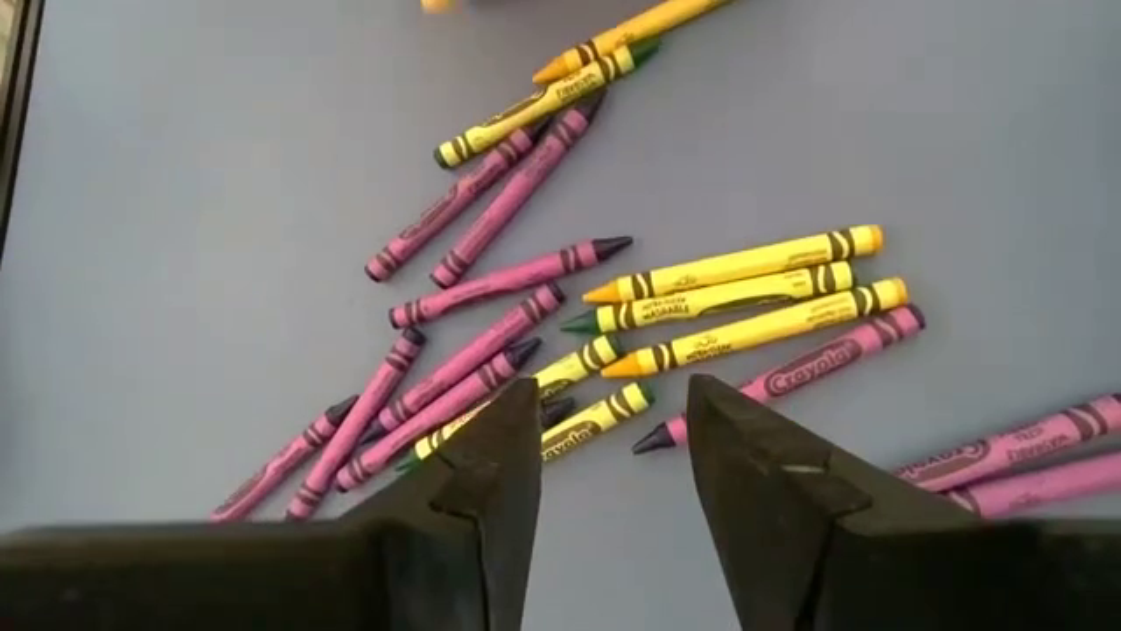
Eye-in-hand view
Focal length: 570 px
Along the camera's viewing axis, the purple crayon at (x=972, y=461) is 15.0 cm out.
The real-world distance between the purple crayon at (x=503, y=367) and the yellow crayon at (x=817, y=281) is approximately 10.3 cm.
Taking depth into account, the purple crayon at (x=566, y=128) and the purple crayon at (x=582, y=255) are 4.7 cm apart.
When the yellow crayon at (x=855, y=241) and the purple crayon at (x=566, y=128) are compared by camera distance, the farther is the purple crayon.
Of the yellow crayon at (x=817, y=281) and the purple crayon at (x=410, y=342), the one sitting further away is the purple crayon.
